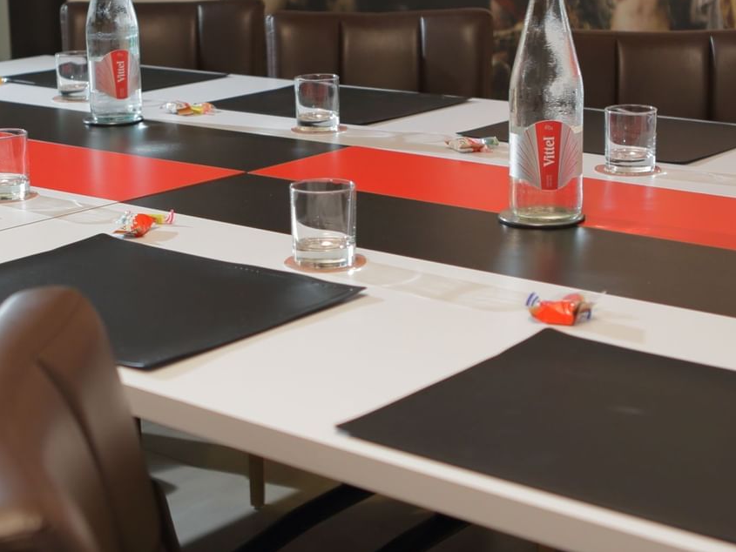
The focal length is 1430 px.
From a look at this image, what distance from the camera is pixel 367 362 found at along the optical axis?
4.29ft

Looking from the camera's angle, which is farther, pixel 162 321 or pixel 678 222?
pixel 678 222

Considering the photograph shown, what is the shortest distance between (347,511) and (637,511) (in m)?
1.73

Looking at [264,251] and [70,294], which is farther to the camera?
[264,251]

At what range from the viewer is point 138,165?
2.16 metres

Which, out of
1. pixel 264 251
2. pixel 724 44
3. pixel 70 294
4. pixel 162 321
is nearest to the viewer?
pixel 70 294

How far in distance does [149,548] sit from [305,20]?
7.69 ft

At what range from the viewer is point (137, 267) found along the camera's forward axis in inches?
62.9

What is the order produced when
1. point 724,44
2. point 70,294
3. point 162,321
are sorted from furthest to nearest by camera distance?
point 724,44 > point 162,321 > point 70,294

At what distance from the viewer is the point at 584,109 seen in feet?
9.10

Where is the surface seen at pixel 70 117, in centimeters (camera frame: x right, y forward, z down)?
(-54, 258, -29)

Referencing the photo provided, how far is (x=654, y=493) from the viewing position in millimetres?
1012

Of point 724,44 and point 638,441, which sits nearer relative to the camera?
point 638,441

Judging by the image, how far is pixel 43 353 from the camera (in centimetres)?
95

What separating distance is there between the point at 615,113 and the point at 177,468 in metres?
1.25

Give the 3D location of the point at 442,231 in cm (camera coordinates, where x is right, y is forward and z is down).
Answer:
(9, 176, -6)

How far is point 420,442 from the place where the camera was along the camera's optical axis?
3.65 ft

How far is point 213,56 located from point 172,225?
1.81 metres

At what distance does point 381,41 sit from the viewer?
321 cm

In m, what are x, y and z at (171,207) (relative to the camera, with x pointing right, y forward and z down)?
(-0.26, 1.90, -0.09)

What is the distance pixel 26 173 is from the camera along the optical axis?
1968 millimetres

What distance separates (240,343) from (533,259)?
411 mm

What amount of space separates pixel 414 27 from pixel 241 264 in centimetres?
169
